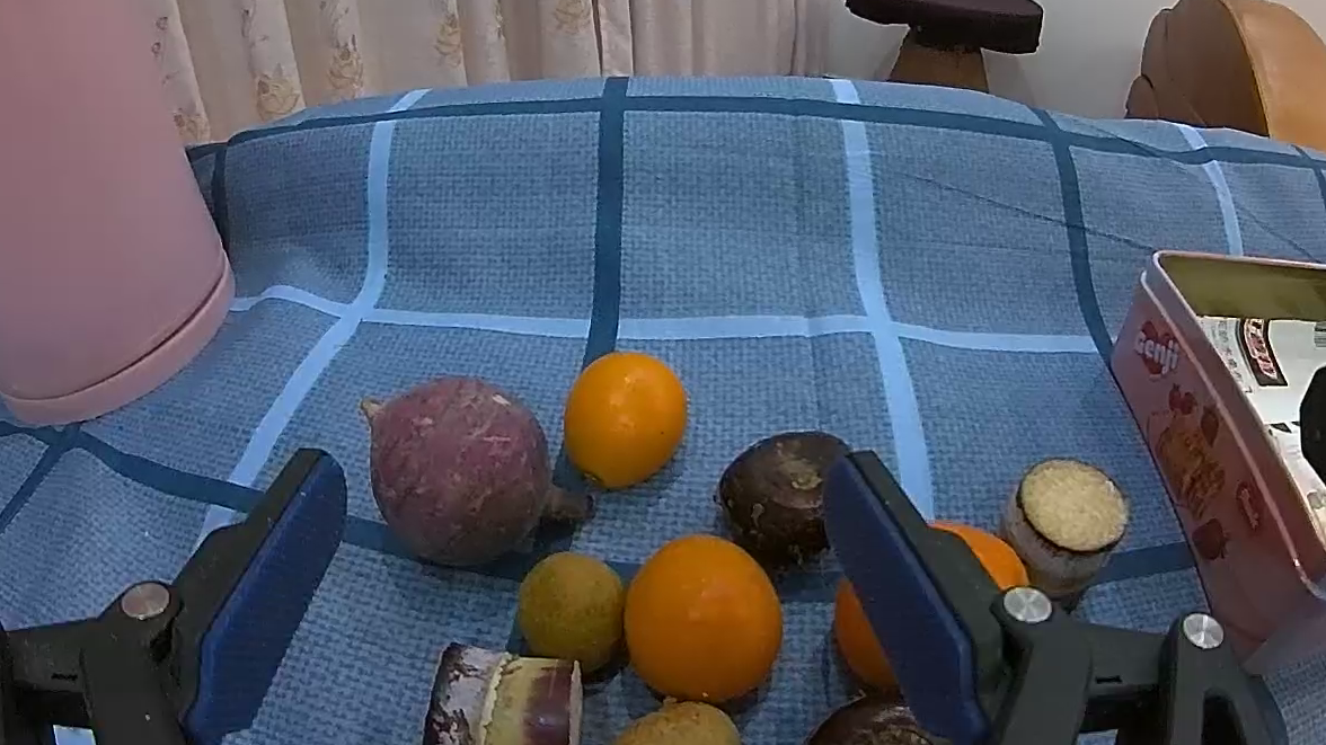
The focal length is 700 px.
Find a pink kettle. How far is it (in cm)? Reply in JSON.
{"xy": [33, 126], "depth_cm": 18.6}
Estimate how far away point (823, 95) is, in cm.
28.6
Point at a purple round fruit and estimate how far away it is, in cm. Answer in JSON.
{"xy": [456, 469], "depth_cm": 15.2}
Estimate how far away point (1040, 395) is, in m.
0.20
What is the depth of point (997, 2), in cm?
164.0
